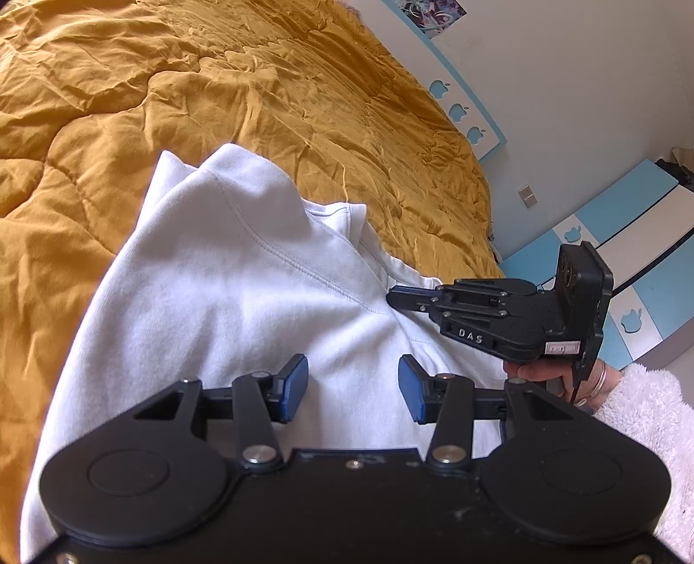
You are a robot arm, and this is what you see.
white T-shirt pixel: (226, 282)
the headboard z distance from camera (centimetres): 156.6
